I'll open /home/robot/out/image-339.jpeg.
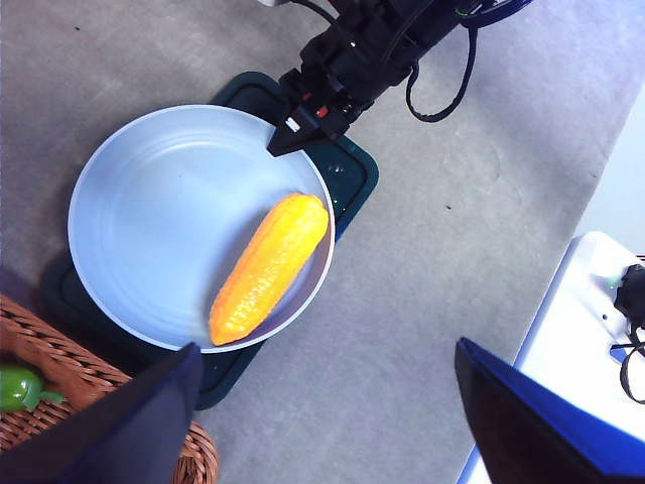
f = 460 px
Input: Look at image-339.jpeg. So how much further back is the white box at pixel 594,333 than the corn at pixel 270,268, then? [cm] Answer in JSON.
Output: {"value_cm": 10.7}
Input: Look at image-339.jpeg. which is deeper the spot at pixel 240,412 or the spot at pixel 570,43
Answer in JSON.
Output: {"value": "spot at pixel 570,43"}
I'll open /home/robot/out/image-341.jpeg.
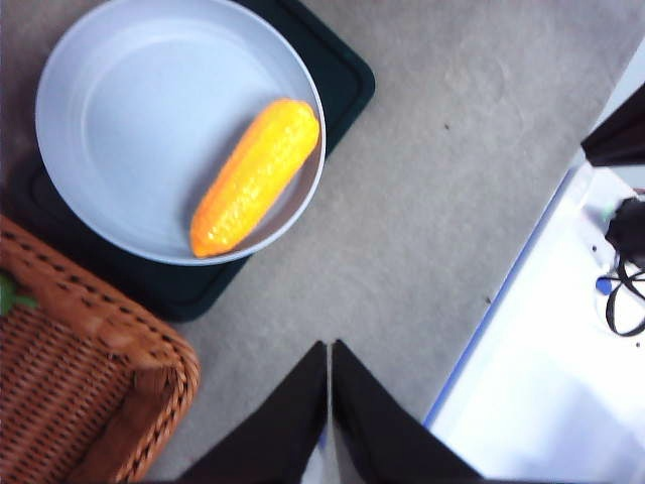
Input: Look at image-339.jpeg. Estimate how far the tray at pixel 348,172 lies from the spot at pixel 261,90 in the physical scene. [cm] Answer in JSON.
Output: {"value_cm": 11.3}
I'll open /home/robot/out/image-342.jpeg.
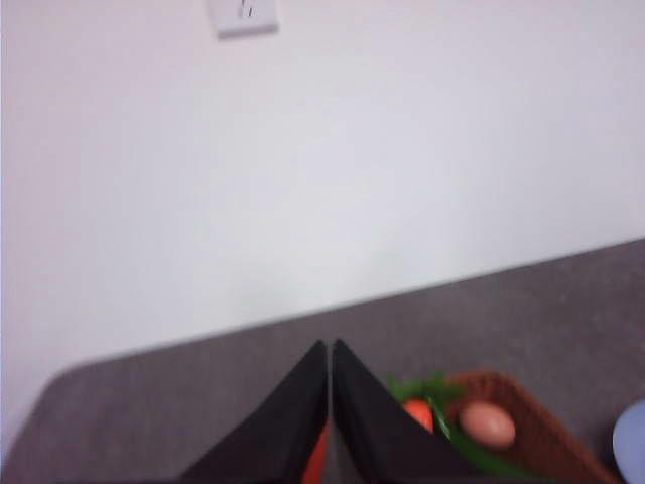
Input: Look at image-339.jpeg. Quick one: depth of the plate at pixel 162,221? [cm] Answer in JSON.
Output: {"value_cm": 37.9}
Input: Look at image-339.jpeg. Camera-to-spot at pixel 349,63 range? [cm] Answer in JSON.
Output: {"value_cm": 32.4}
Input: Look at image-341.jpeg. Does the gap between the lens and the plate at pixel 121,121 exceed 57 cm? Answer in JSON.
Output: {"value": false}
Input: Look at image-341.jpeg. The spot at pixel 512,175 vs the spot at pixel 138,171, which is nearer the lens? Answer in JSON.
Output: {"value": "spot at pixel 138,171"}
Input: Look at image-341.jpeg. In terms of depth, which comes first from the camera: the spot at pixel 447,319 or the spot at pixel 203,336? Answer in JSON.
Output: {"value": "spot at pixel 203,336"}
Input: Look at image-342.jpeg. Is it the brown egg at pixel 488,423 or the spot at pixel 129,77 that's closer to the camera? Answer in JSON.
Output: {"value": "brown egg at pixel 488,423"}
